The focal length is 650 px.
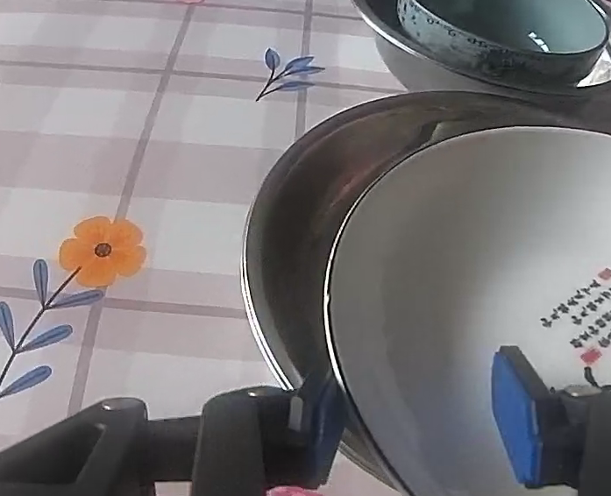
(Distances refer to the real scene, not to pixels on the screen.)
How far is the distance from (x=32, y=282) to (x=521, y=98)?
22.5 centimetres

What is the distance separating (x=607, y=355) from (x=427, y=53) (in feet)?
0.545

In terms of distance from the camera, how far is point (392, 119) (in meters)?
0.260

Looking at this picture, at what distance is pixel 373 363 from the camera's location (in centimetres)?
15.3

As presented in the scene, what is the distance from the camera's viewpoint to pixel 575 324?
182 mm

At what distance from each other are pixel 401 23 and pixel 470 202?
15.4cm

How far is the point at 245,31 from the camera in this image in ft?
1.210

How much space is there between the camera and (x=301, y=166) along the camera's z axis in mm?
243

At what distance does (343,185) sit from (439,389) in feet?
0.358

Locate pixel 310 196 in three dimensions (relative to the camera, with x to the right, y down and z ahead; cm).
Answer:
(0.2, -1.9, 24.0)

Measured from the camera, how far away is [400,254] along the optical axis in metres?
0.180

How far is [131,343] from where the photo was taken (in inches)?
8.88

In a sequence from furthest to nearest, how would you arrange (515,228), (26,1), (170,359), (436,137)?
(26,1), (436,137), (170,359), (515,228)

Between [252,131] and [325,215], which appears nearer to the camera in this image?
[325,215]

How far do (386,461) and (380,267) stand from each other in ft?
0.197

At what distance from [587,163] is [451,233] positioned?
0.059 meters

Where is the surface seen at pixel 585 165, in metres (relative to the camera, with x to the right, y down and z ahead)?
(0.094, -0.028, 0.205)

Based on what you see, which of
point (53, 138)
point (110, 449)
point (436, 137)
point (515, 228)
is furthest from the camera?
point (53, 138)

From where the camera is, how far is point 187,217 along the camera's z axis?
0.268 m

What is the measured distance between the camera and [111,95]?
1.042ft

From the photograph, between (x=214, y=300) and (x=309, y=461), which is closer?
(x=309, y=461)

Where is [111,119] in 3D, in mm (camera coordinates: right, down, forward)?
(-96, -60, 305)

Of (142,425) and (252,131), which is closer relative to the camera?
(142,425)
